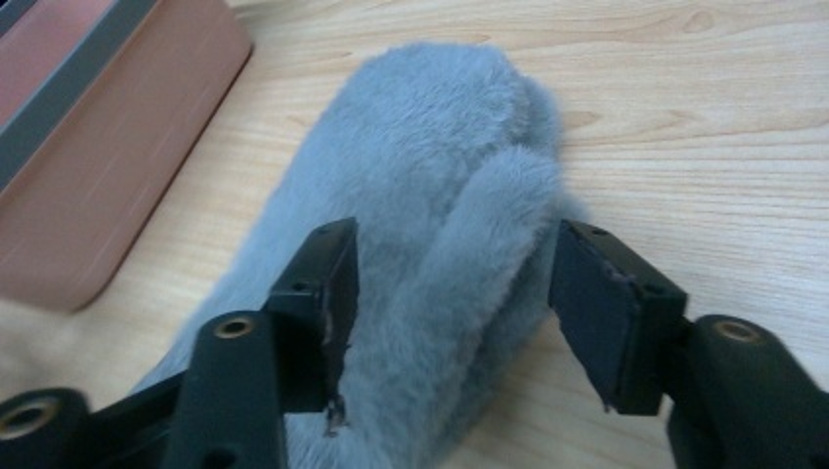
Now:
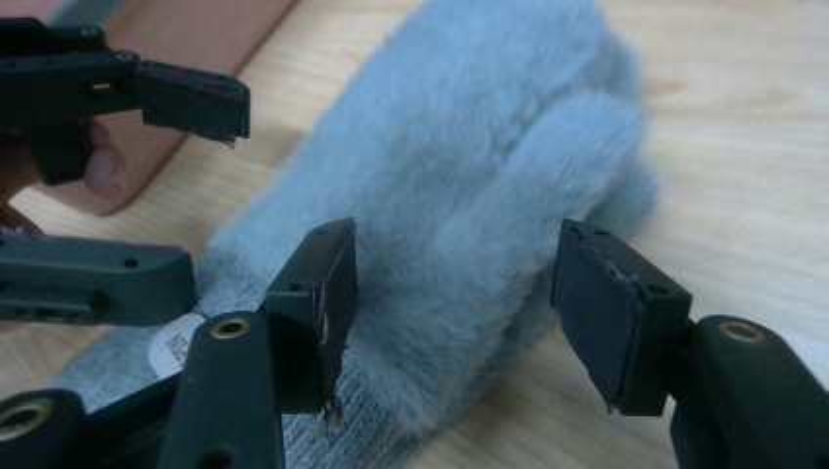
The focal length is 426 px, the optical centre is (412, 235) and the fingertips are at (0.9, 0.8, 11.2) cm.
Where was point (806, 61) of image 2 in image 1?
[699, 83]
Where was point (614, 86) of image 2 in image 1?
[533, 140]
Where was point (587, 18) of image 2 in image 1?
[500, 81]
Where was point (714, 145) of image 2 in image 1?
[632, 169]
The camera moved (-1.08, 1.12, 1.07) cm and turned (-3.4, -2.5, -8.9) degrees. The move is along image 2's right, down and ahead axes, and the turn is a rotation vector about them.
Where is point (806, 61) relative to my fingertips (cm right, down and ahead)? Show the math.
Same point in image 1: (699, 83)
Lens distortion: small
Corrected for the turn = (699, 83) rotated by (3.4, 2.5, 8.9) degrees = (757, 99)
Parallax in x = 757 - 806 = -49 px
Pixels from centre = 757 - 412 = 345 px
Depth = (focal length * move right - pixels from centre * move ahead) / parallax = (426 * (-1.08) - 345 * 1.07) / (-49) = (-460.08 - 369.15) / (-49) = -829.23 / (-49) = 16.9 cm
Right of the camera = (x - centre x) * depth / focal length = (806 - 412) * 16.9 / 426 = 15.6 cm
Down from the camera = (y - centre y) * depth / focal length = (61 - 235) * 16.9 / 426 = -6.9 cm
From the fingertips = (right, down, depth) - fingertips = (15.6, -6.9, 16.9) - (0.9, 0.8, 11.2) = (14.7, -7.7, 5.7) cm
Between the fingers? no
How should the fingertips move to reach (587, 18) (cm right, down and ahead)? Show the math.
Same point in image 1: (500, 81)
Lens distortion: small
Corrected for the turn = (500, 81) rotated by (3.4, 2.5, 8.9) degrees = (547, 68)
Parallax in y = 68 - 18 = 50 px
Pixels from centre = 68 - 235 = -167 px
Depth = (focal length * move down - pixels from centre * move ahead) / parallax = (426 * 1.12 - (-167) * 1.07) / 50 = (477.12 - (-178.69)) / 50 = 655.81 / 50 = 13.1 cm
Right of the camera = (x - centre x) * depth / focal length = (587 - 412) * 13.1 / 426 = 5.4 cm
Down from the camera = (y - centre y) * depth / focal length = (18 - 235) * 13.1 / 426 = -6.7 cm
From the fingertips = (right, down, depth) - fingertips = (5.4, -6.7, 13.1) - (0.9, 0.8, 11.2) = (4.5, -7.5, 1.9) cm
Between the fingers? no
